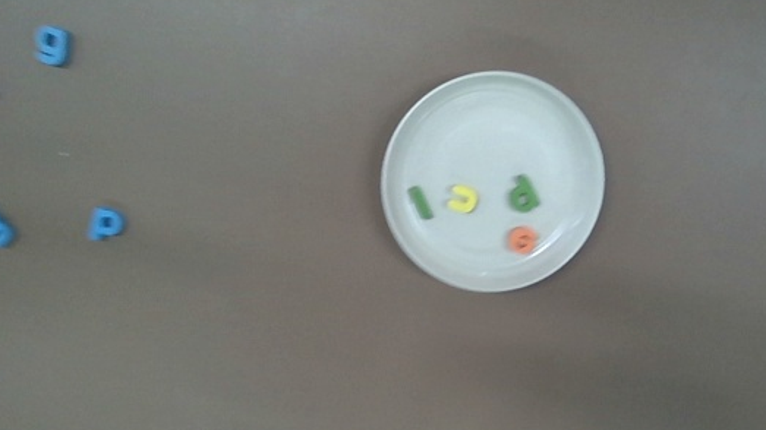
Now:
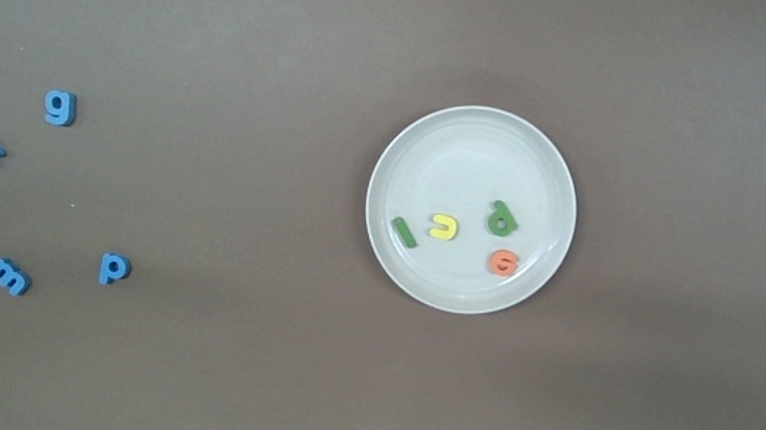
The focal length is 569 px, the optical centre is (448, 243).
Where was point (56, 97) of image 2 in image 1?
[49, 34]
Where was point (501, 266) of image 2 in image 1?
[520, 244]
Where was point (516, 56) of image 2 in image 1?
[551, 22]
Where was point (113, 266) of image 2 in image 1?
[106, 222]
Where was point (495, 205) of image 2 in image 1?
[518, 179]
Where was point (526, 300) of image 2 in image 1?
[543, 280]
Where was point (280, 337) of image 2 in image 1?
[282, 306]
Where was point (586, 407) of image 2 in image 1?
[596, 393]
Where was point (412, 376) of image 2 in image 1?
[418, 353]
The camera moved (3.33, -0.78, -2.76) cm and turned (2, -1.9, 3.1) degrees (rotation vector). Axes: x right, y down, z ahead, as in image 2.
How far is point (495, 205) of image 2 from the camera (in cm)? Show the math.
Match in image 1: (518, 179)
Lens distortion: small
With the camera's turn undone = (518, 179) rotated by (-2, 1.9, -3.1) degrees = (534, 195)
Parallax in x = 534 − 495 = 39 px
Pixels from centre = 534 − 448 = 86 px
Depth = (focal length × move right − pixels from centre × move ahead) ÷ parallax = (569 × 3.33 − 86 × (-2.76)) ÷ 39 = (1894.77 − (-237.36)) ÷ 39 = 2132.13 ÷ 39 = 54.7 cm
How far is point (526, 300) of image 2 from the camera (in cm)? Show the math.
Match in image 1: (543, 280)
Lens distortion: small
With the camera's turn undone = (543, 280) rotated by (-2, 1.9, -3.1) degrees = (565, 295)
Parallax in x = 565 − 526 = 39 px
Pixels from centre = 565 − 448 = 117 px
Depth = (focal length × move right − pixels from centre × move ahead) ÷ parallax = (569 × 3.33 − 117 × (-2.76)) ÷ 39 = (1894.77 − (-322.92)) ÷ 39 = 2217.69 ÷ 39 = 56.9 cm
